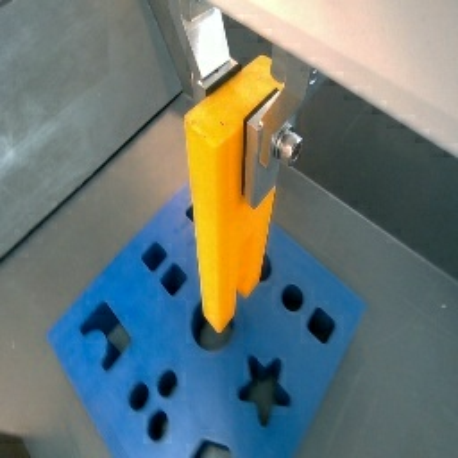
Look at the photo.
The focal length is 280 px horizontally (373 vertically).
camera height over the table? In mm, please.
313
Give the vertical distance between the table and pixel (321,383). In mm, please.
49
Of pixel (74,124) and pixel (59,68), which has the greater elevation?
pixel (59,68)
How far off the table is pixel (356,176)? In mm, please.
35
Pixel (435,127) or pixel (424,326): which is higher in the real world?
pixel (435,127)
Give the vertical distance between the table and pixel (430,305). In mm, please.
0
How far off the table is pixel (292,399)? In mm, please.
49
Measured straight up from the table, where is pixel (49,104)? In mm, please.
70
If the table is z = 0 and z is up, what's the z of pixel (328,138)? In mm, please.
52
